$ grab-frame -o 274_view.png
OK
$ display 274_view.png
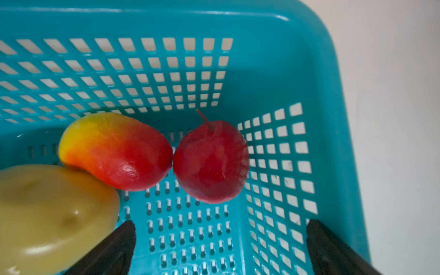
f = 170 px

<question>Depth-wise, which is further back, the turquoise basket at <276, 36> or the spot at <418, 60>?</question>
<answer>the spot at <418, 60></answer>
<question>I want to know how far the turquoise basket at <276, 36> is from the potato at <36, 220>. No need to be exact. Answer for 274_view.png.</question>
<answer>7 in</answer>
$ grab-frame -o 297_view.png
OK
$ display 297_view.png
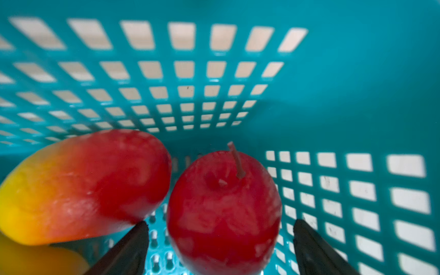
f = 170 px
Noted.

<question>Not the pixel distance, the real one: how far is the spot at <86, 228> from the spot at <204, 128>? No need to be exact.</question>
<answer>3 in</answer>
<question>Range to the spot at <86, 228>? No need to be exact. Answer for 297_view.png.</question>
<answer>3 in</answer>
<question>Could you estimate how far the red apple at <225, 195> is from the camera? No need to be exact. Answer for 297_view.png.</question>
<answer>3 in</answer>
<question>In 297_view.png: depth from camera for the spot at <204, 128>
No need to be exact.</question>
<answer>5 in</answer>
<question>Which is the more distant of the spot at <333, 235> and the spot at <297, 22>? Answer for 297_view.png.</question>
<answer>the spot at <333, 235></answer>
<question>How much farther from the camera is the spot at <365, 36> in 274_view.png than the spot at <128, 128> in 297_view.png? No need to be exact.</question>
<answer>5 in</answer>
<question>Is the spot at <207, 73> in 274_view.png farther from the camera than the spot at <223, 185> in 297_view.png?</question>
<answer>yes</answer>
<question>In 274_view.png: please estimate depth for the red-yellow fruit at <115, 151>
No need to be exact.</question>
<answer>5 in</answer>
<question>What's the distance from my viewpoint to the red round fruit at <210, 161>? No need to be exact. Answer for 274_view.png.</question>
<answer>5 in</answer>
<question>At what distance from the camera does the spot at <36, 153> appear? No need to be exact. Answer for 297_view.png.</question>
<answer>3 in</answer>
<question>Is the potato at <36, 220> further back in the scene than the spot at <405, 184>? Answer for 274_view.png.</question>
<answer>no</answer>
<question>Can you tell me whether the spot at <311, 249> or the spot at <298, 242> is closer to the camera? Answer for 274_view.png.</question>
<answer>the spot at <311, 249></answer>
